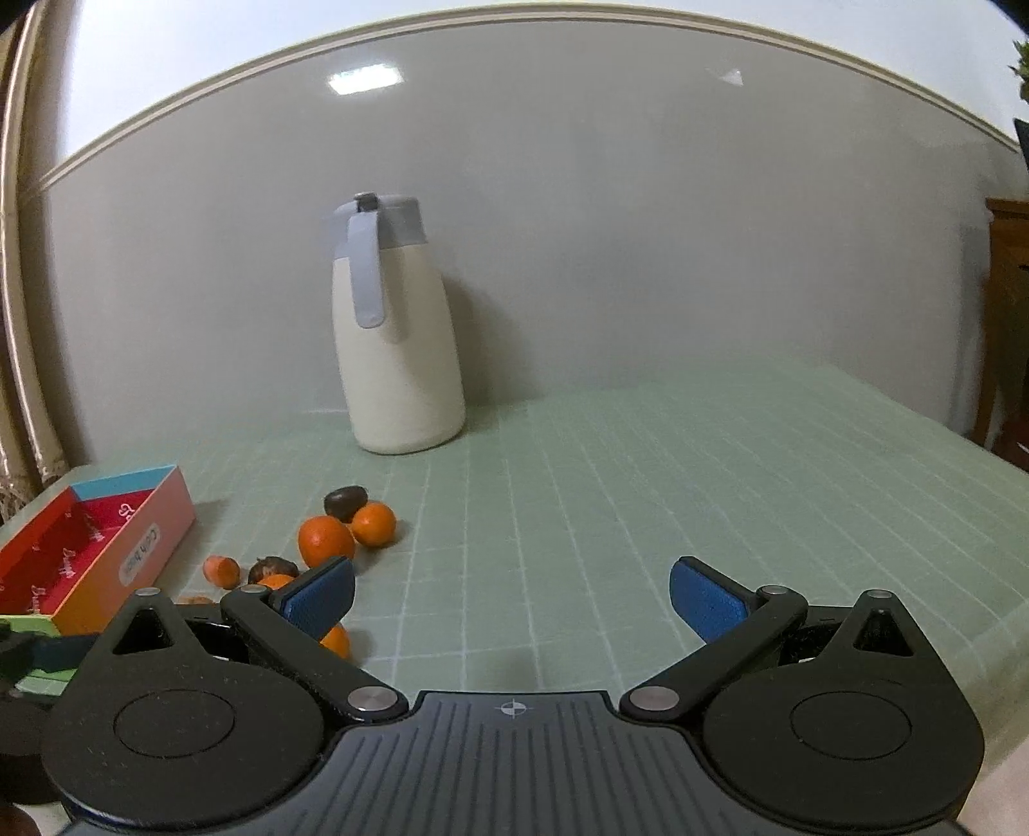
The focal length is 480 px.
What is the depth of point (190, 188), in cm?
49.6
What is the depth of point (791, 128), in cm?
50.4
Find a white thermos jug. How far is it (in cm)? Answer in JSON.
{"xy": [391, 314], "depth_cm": 43.2}
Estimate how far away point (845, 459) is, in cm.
36.0
